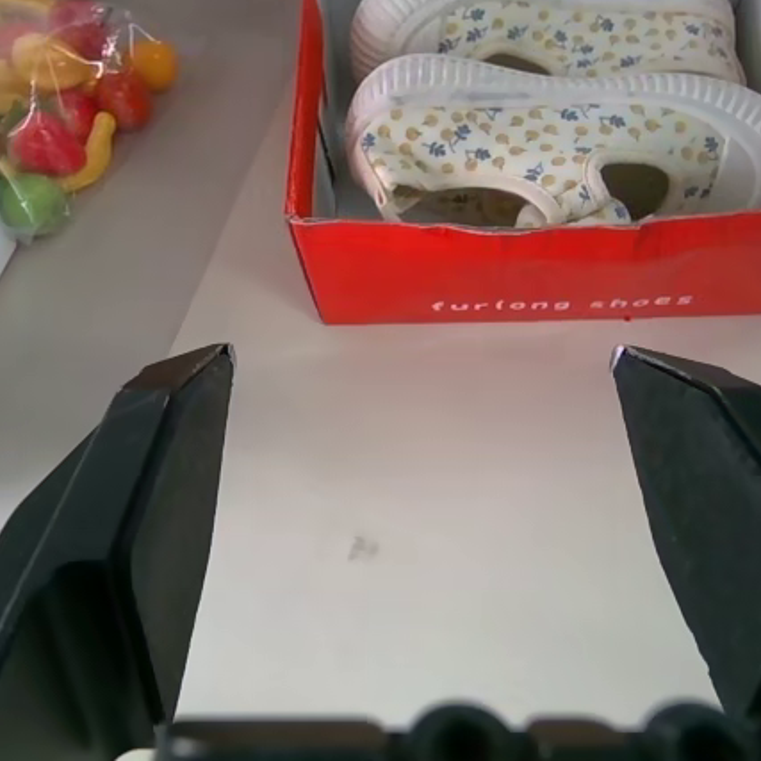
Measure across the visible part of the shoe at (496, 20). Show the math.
Actual size ≈ 14.5 cm
Edges: (355, 19), (735, 22)
Size in the image = sqrt((735 - 355)^2 + (22 - 19)^2) = 380 px
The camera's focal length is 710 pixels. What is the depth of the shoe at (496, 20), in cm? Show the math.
Depth = focal length * actual size / size in the image = 710 * 14.5 / 380 = 27.1 cm
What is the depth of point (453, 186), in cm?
23.8
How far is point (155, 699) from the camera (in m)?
0.07
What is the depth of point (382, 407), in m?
0.25
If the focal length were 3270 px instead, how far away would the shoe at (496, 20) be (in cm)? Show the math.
Depth = focal length * actual size / size in the image = 3270 * 14.5 / 380 = 124.8 cm
